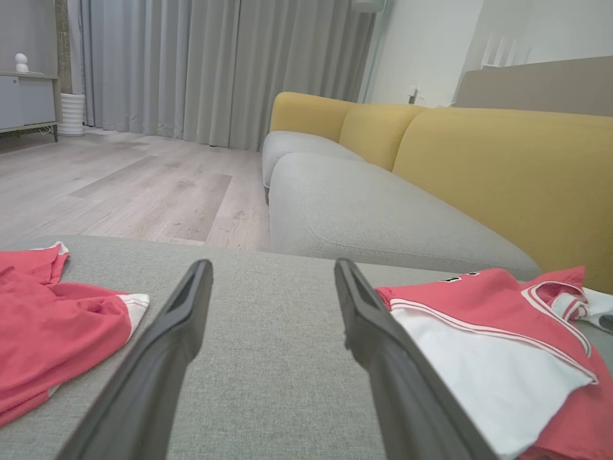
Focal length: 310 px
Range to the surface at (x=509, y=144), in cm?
96.1 cm
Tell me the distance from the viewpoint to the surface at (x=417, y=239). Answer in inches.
26.9 in
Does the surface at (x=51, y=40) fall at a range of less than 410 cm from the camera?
yes
